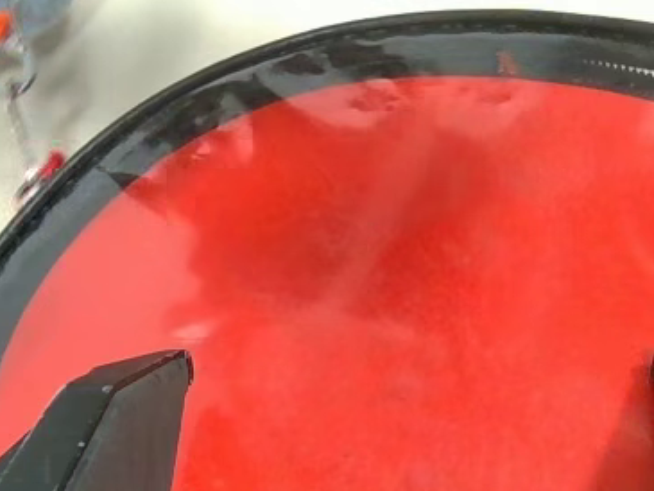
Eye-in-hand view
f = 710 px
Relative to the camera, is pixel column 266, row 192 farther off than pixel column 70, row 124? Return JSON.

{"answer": false}

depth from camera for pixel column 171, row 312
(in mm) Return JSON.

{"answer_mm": 132}

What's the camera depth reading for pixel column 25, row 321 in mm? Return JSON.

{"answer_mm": 136}

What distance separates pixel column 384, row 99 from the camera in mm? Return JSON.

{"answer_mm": 159}

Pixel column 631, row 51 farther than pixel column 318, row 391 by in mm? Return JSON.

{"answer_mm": 37}

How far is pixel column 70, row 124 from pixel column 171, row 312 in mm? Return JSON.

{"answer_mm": 95}

